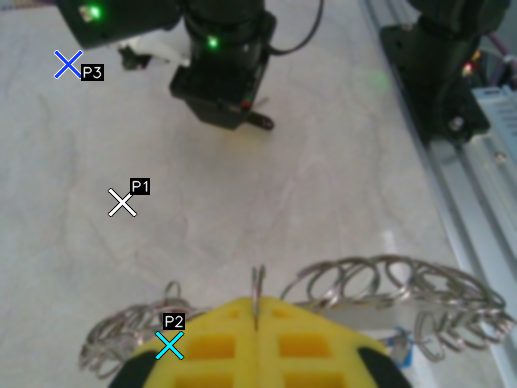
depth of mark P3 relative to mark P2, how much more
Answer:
15.6 inches
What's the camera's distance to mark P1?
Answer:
12.7 inches
